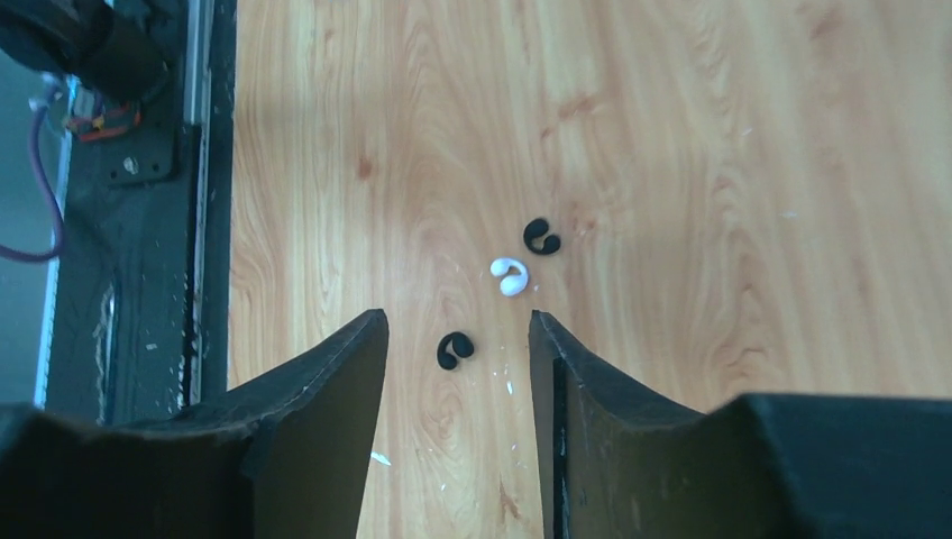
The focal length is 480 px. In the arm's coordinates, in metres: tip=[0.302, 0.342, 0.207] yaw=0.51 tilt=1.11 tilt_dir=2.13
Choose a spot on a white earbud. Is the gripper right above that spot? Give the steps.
White earbud: at (513, 283)
Going straight down, the gripper lands at: (495, 356)
Gap right in the picture ≈ 0.013 m
Gap up in the picture ≈ 0.049 m
Picture right, in the arm's axes = (cos(yaw), sin(yaw)) = (cos(0.51), sin(0.51)) = (0.873, 0.488)
Picture up, in the arm's axes = (-sin(yaw), cos(yaw)) = (-0.488, 0.873)
Move = gap right × picture right + gap up × picture up = 0.013 × (0.873, 0.488) + 0.049 × (-0.488, 0.873) = (-0.013, 0.049) m
New position = tip + move = (0.302, 0.342) + (-0.013, 0.049) = (0.289, 0.391) m
Length of the move = √((-0.013)² + 0.049²) = 0.051 m
Lined up (within 0.02 m)? 0.051 ≥ 0.02, so no
